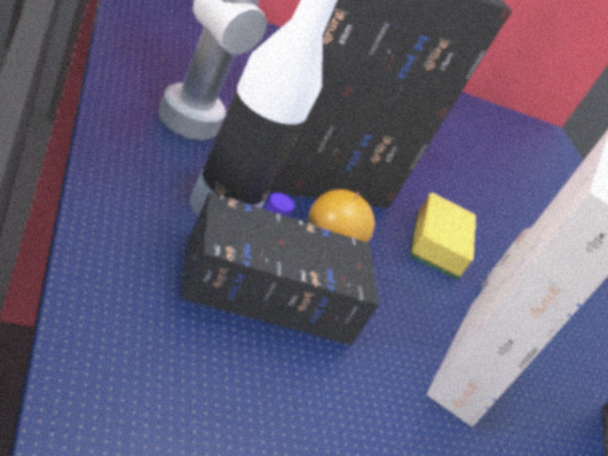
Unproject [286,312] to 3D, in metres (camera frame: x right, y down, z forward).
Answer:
(-0.017, 0.082, 0.759)

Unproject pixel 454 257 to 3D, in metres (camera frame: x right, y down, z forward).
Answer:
(0.185, 0.036, 0.945)

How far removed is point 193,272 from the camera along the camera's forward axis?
727mm

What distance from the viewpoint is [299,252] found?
76.7 centimetres

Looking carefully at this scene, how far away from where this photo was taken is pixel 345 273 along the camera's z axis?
30.38 inches

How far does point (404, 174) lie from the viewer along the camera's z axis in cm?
98.6

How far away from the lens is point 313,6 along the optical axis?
0.714 m

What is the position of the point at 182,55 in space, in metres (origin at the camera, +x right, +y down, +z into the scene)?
(-0.172, -0.245, 1.102)

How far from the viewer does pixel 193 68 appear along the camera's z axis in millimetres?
918

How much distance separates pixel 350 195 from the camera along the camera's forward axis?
873 millimetres

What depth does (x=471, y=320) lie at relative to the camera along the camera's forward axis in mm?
836

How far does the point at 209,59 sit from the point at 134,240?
0.249 m

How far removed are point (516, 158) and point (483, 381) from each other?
2.169 ft

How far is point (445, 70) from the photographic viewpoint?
2.904ft
